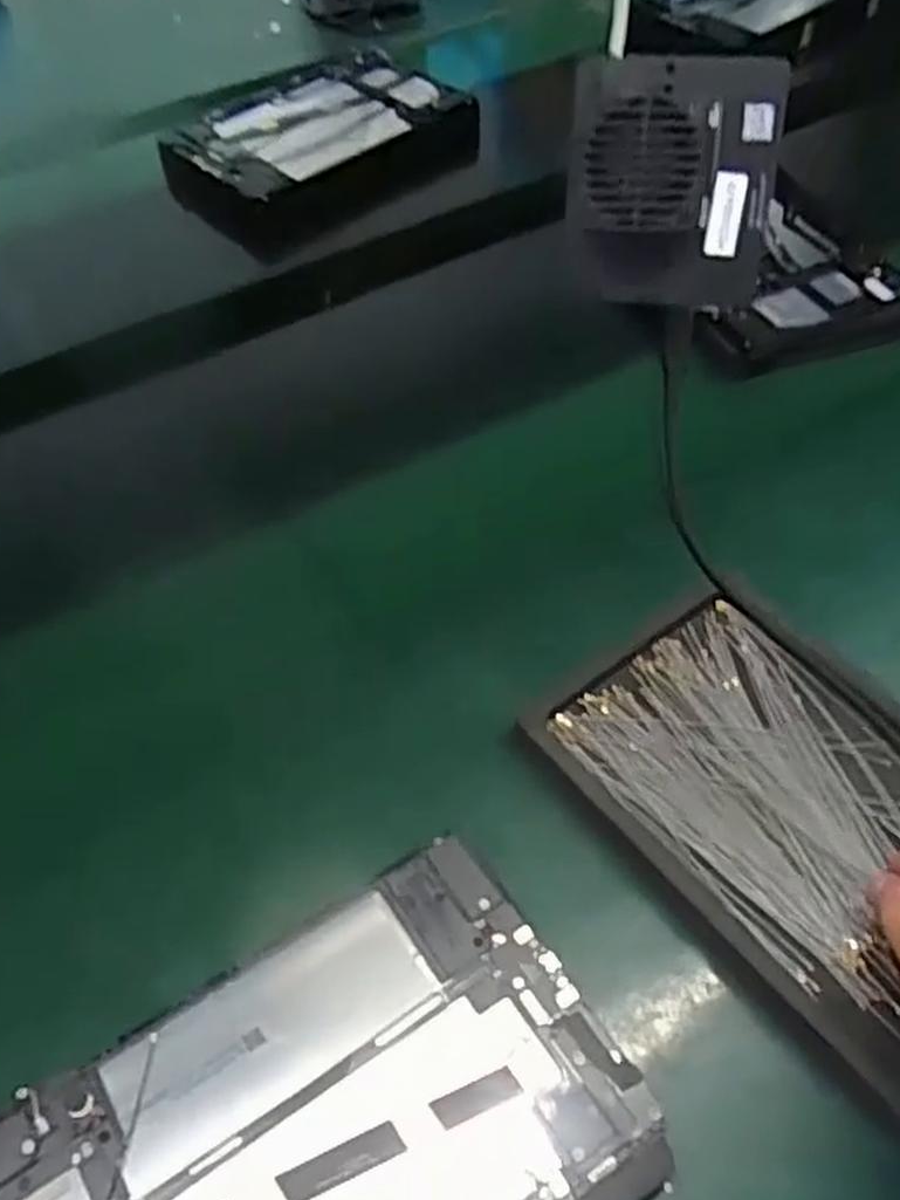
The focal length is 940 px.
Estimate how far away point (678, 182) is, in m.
0.318
